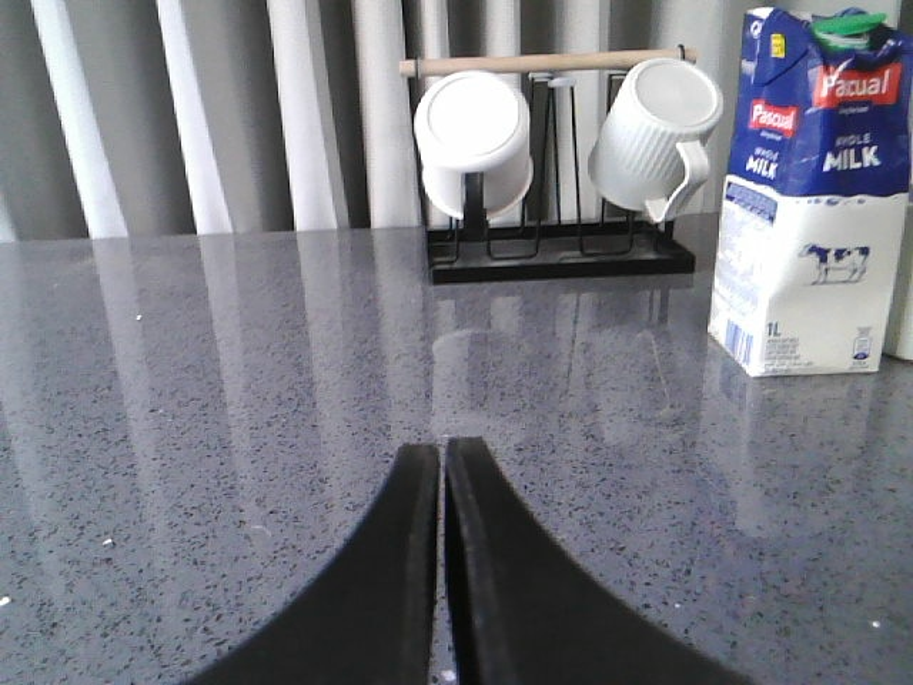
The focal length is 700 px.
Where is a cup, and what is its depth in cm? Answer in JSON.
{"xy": [648, 157], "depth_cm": 52.6}
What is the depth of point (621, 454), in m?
0.343
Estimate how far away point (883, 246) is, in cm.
37.8
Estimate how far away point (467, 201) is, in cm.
53.1
